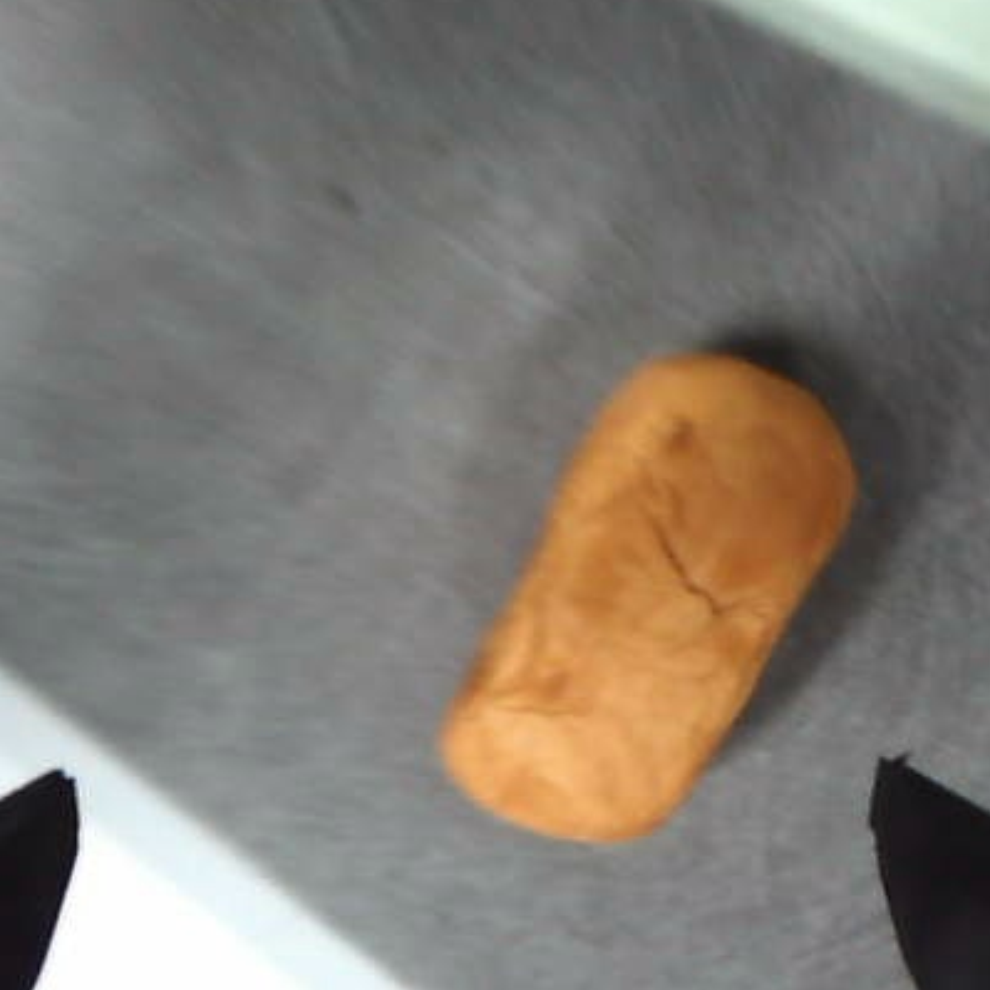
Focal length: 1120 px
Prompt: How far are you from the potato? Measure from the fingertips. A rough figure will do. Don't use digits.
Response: Sixty-eight millimetres

